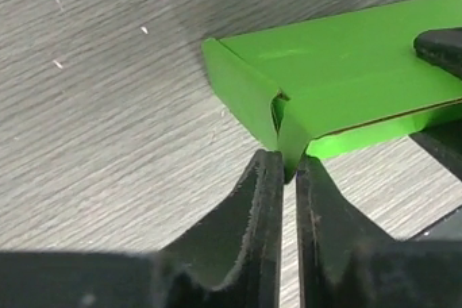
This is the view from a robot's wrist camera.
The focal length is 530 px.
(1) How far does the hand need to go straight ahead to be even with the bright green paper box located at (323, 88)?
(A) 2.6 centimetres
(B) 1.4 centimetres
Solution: A
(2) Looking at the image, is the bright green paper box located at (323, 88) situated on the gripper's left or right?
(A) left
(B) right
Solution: B
